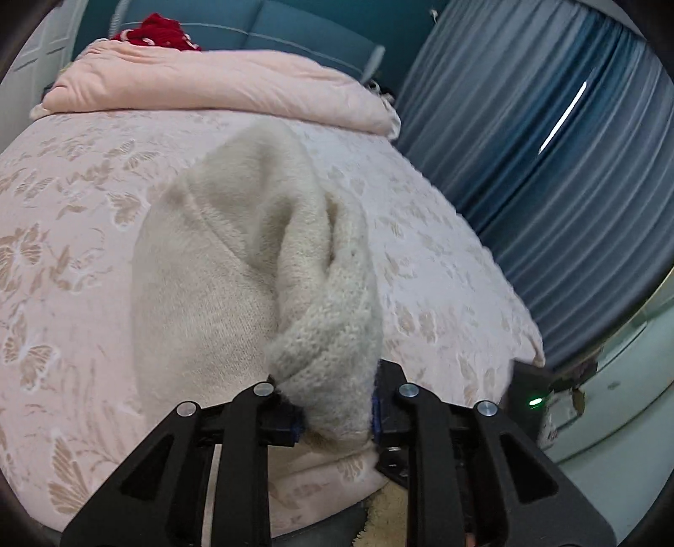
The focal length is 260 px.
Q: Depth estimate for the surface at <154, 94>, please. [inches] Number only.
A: 21.0
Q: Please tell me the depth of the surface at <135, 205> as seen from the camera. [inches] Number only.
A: 13.1
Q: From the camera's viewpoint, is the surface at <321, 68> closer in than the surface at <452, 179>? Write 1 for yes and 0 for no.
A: 1
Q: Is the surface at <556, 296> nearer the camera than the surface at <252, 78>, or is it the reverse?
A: surface at <252, 78>
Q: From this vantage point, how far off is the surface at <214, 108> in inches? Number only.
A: 28.5
